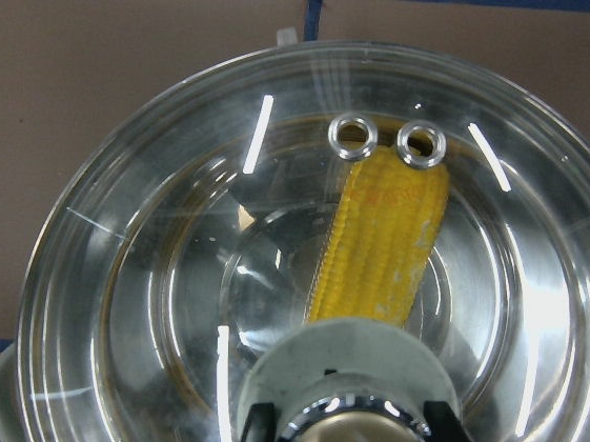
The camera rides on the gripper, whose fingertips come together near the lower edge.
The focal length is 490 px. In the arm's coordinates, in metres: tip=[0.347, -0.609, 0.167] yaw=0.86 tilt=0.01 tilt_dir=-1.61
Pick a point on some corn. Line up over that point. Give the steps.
Corn: pixel (392, 204)
Going straight down, the gripper lands at: (348, 428)
Error right in the picture ≈ 0.026 m
Error up in the picture ≈ 0.071 m
Picture right, in the arm's axes = (cos(yaw), sin(yaw)) = (cos(0.86), sin(0.86)) = (0.652, 0.758)
Picture up, in the arm's axes = (-sin(yaw), cos(yaw)) = (-0.758, 0.652)
Move = error right × picture right + error up × picture up = 0.026 × (0.652, 0.758) + 0.071 × (-0.758, 0.652) = (-0.037, 0.066) m
Goal = tip + move = (0.347, -0.609) + (-0.037, 0.066) = (0.310, -0.543) m
Distance to move = √((-0.037)² + 0.066²) = 0.076 m
Already lined up (within 0.02 m)? 0.076 ≥ 0.02, so no
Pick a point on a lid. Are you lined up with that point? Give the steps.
Lid: pixel (178, 255)
Going straight down, the gripper lands at: (348, 428)
Error right in the picture ≈ -0.079 m
Error up in the picture ≈ 0.048 m
Picture right, in the arm's axes = (cos(yaw), sin(yaw)) = (cos(0.86), sin(0.86)) = (0.652, 0.758)
Picture up, in the arm's axes = (-sin(yaw), cos(yaw)) = (-0.758, 0.652)
Move = error right × picture right + error up × picture up = -0.079 × (0.652, 0.758) + 0.048 × (-0.758, 0.652) = (-0.088, -0.029) m
Goal = tip + move = (0.347, -0.609) + (-0.088, -0.029) = (0.259, -0.638) m
Distance to move = √((-0.088)² + (-0.029)²) = 0.093 m
Lined up (within 0.02 m)? 0.093 ≥ 0.02, so no
